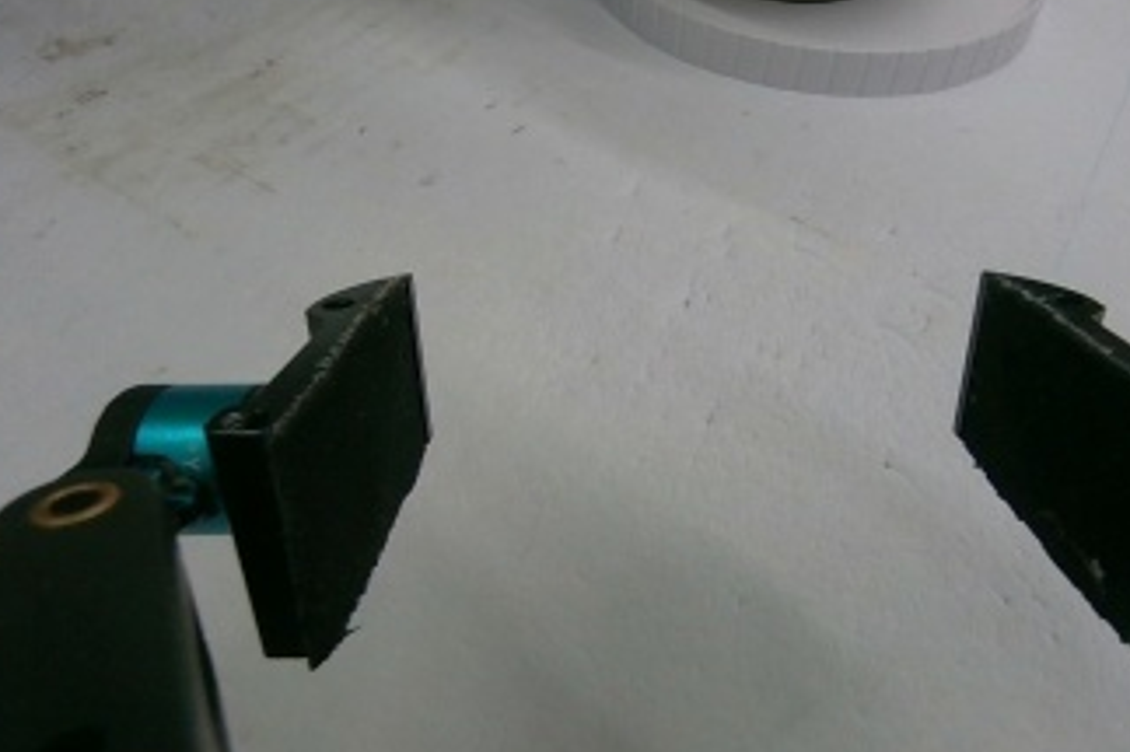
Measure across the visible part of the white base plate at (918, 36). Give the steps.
Physical size ≈ 13.6 cm
Edges: (624, 20), (1033, 20)
Size in pixels = 1033 - 624 = 409 px
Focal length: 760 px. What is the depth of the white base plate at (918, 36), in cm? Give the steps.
Depth = focal length · physical size / size in pixels = 760 · 13.6 / 409 = 25.3 cm
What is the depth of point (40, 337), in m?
0.17
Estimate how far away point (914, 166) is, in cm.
21.7
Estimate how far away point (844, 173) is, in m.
0.21
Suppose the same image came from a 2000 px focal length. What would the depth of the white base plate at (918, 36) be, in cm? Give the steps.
Depth = focal length · physical size / size in pixels = 2000 · 13.6 / 409 = 66.5 cm
